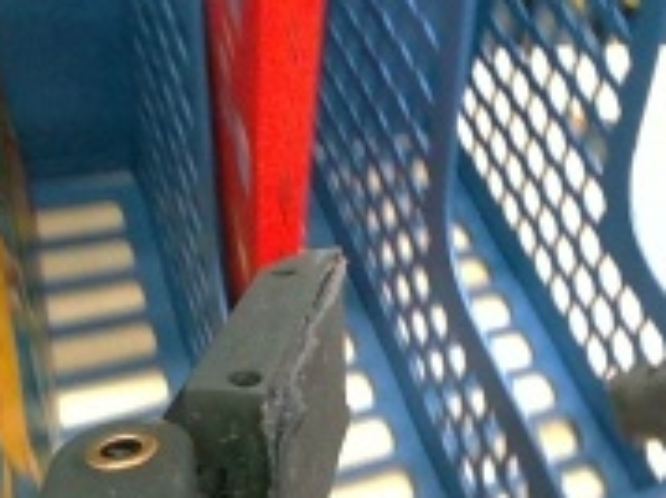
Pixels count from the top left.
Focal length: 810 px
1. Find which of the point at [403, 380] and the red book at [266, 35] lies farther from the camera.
point at [403, 380]
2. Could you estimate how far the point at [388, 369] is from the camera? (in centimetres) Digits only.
35.9
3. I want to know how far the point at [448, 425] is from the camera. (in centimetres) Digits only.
31.5
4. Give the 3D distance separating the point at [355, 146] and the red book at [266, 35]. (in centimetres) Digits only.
20.4
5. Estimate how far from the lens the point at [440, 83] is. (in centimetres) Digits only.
27.1
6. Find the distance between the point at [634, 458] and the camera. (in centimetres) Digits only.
33.2
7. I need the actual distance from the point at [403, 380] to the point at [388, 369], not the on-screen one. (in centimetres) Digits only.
1.4
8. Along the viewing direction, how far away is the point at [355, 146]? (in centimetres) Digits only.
35.9
